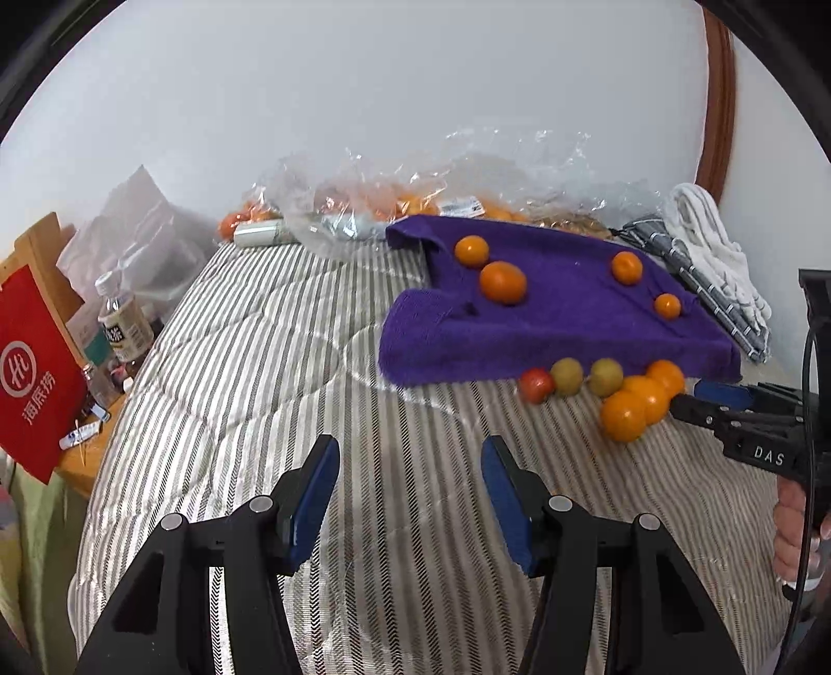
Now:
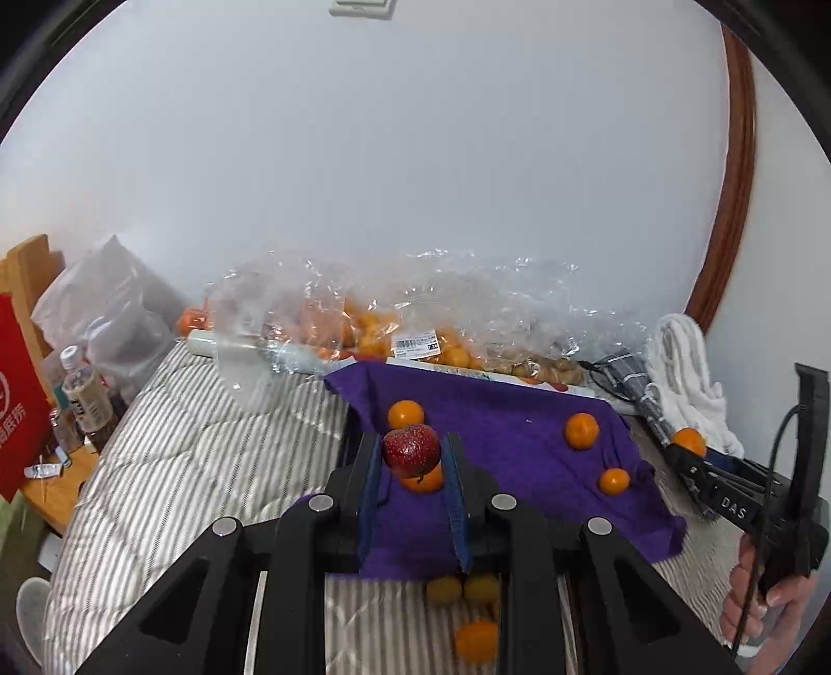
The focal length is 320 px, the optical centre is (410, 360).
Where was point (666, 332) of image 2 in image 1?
[680, 200]
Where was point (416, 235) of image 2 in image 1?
[440, 123]
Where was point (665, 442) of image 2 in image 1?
[700, 291]
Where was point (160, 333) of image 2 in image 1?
[195, 257]
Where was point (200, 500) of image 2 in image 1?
[278, 346]
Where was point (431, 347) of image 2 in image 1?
[475, 208]
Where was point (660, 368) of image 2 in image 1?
[680, 229]
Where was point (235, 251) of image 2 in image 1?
[265, 163]
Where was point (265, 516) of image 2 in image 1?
[356, 345]
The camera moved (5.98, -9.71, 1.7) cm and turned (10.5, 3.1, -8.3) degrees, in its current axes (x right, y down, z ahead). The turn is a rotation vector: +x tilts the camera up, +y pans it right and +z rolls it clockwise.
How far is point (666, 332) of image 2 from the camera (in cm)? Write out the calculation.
Match in image 1: (680, 200)
Lens distortion: too large to triangulate
Estimated depth ≈ 40.6 cm
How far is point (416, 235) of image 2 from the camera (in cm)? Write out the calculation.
Match in image 1: (440, 123)
Lens distortion: too large to triangulate
Estimated depth ≈ 42.2 cm
